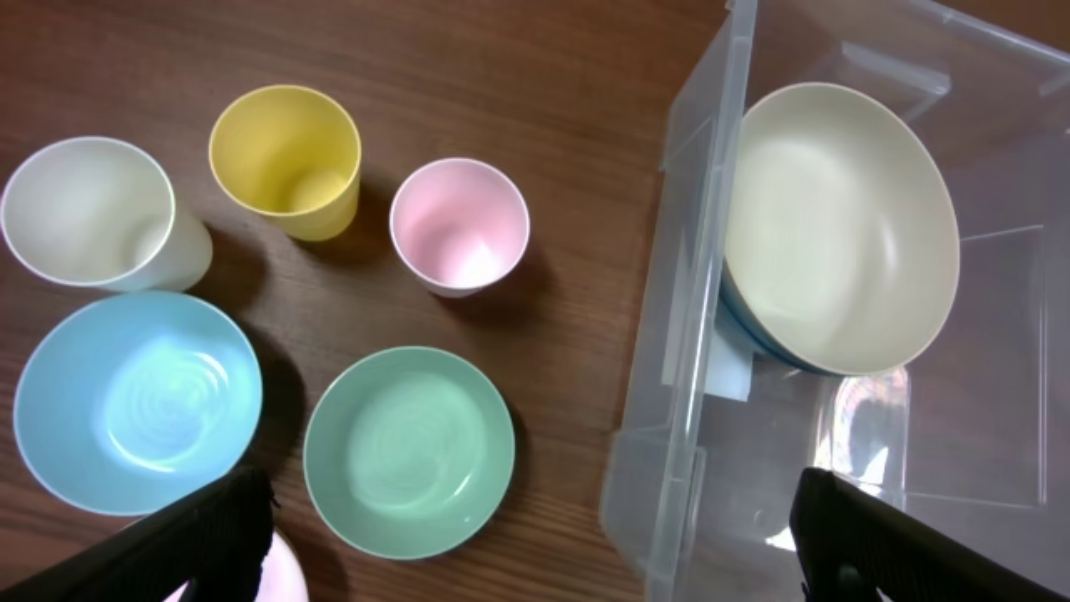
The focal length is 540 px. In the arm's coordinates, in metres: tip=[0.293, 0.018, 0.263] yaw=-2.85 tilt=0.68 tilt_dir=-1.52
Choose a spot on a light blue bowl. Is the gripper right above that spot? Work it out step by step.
Light blue bowl: pixel (139, 392)
Spot straight below the gripper: (455, 432)
Offset right in the image ≈ -0.192 m
Offset up in the image ≈ 0.023 m
Image right, in the arm's axes = (cos(yaw), sin(yaw)) = (cos(-2.85), sin(-2.85)) = (-0.958, -0.287)
Image up, in the arm's axes = (-sin(yaw), cos(yaw)) = (0.287, -0.958)
Move = offset right × image right + offset up × image up = -0.192 × (-0.958, -0.287) + 0.023 × (0.287, -0.958) = (0.191, 0.033) m
New position = tip + move = (0.293, 0.018) + (0.191, 0.033) = (0.484, 0.051) m
Length of the move = √(0.191² + 0.033²) = 0.194 m
Lined up (within 0.02 m)? 0.194 ≥ 0.02, so no
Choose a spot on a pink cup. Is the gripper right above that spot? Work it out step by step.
Pink cup: pixel (458, 211)
Spot straight below the gripper: (455, 432)
Offset right in the image ≈ -0.004 m
Offset up in the image ≈ 0.145 m
Image right, in the arm's axes = (cos(yaw), sin(yaw)) = (cos(-2.85), sin(-2.85)) = (-0.958, -0.287)
Image up, in the arm's axes = (-sin(yaw), cos(yaw)) = (0.287, -0.958)
Move = offset right × image right + offset up × image up = -0.004 × (-0.958, -0.287) + 0.145 × (0.287, -0.958) = (0.045, -0.138) m
New position = tip + move = (0.293, 0.018) + (0.045, -0.138) = (0.338, -0.120) m
Length of the move = √(0.045² + (-0.138)²) = 0.145 m
Lined up (within 0.02 m)? 0.145 ≥ 0.02, so no
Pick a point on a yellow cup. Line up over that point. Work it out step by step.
Yellow cup: pixel (285, 144)
Spot straight below the gripper: (455, 432)
Offset right in the image ≈ -0.115 m
Offset up in the image ≈ 0.177 m
Image right, in the arm's axes = (cos(yaw), sin(yaw)) = (cos(-2.85), sin(-2.85)) = (-0.958, -0.287)
Image up, in the arm's axes = (-sin(yaw), cos(yaw)) = (0.287, -0.958)
Move = offset right × image right + offset up × image up = -0.115 × (-0.958, -0.287) + 0.177 × (0.287, -0.958) = (0.161, -0.137) m
New position = tip + move = (0.293, 0.018) + (0.161, -0.137) = (0.454, -0.119) m
Length of the move = √(0.161² + (-0.137)²) = 0.211 m
Lined up already (within 0.02 m)? 0.211 ≥ 0.02, so no
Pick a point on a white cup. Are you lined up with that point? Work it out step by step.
White cup: pixel (102, 233)
Spot straight below the gripper: (455, 432)
Offset right in the image ≈ -0.212 m
Offset up in the image ≈ 0.114 m
Image right, in the arm's axes = (cos(yaw), sin(yaw)) = (cos(-2.85), sin(-2.85)) = (-0.958, -0.287)
Image up, in the arm's axes = (-sin(yaw), cos(yaw)) = (0.287, -0.958)
Move = offset right × image right + offset up × image up = -0.212 × (-0.958, -0.287) + 0.114 × (0.287, -0.958) = (0.236, -0.048) m
New position = tip + move = (0.293, 0.018) + (0.236, -0.048) = (0.529, -0.030) m
Length of the move = √(0.236² + (-0.048)²) = 0.241 m
Lined up (within 0.02 m)? 0.241 ≥ 0.02, so no
